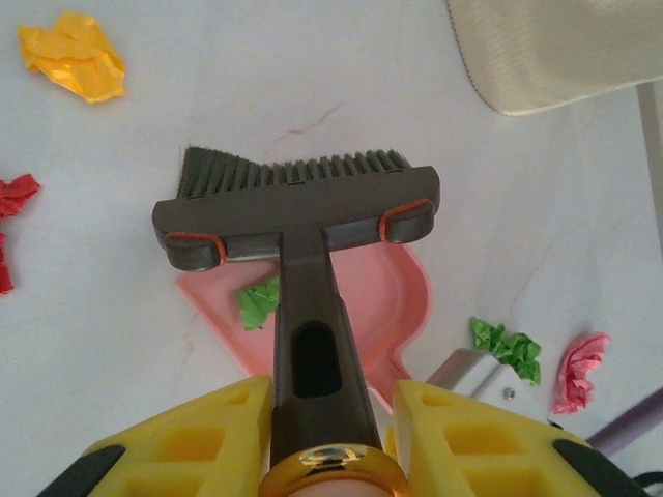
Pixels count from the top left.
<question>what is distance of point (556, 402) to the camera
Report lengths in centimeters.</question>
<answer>About 40.3 cm</answer>
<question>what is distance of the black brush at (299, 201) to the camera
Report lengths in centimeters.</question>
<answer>About 19.0 cm</answer>
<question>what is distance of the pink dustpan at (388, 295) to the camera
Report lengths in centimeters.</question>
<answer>About 32.0 cm</answer>
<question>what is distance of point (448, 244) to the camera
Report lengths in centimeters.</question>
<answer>About 34.7 cm</answer>
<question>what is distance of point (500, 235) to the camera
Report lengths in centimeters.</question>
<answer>About 37.6 cm</answer>
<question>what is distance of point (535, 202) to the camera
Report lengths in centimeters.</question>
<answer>About 39.7 cm</answer>
